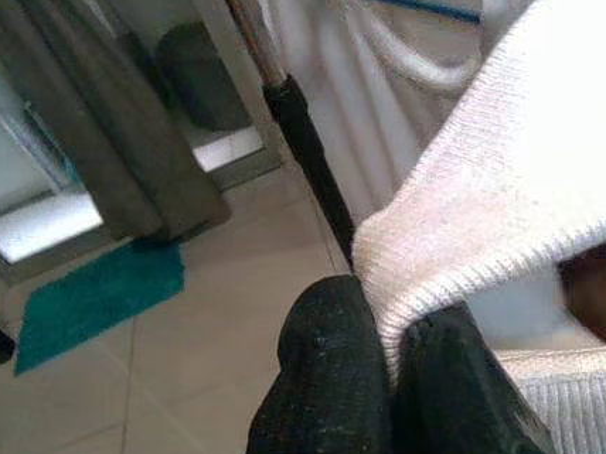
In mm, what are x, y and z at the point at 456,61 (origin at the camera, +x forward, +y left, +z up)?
(455, -122, 131)

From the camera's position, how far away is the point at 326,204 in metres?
0.528

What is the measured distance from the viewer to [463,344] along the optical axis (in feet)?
0.222

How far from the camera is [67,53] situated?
1.208 metres

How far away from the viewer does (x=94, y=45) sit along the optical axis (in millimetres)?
1217

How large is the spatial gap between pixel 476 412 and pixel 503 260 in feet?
0.062

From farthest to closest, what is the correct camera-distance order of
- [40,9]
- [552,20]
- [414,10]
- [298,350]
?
[40,9], [414,10], [552,20], [298,350]

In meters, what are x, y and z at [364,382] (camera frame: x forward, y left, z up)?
(0.063, -0.007, -0.018)

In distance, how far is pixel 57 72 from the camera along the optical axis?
1.219m

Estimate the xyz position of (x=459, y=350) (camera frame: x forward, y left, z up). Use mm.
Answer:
(67, -19, -15)

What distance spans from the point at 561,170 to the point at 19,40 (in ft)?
4.275

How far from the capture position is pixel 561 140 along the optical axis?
0.080 metres

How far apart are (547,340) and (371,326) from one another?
0.042 metres

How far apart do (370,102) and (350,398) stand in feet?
1.587

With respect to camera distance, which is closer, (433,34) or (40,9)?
(433,34)

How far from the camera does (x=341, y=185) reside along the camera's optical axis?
1.819ft

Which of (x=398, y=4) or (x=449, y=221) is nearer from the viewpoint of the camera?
(x=449, y=221)

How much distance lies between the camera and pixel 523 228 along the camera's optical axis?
7.0 centimetres

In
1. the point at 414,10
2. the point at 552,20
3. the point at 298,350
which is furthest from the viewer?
the point at 414,10

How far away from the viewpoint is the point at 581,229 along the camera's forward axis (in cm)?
6.5

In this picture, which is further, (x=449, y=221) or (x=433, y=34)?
(x=433, y=34)

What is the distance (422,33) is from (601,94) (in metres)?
0.397
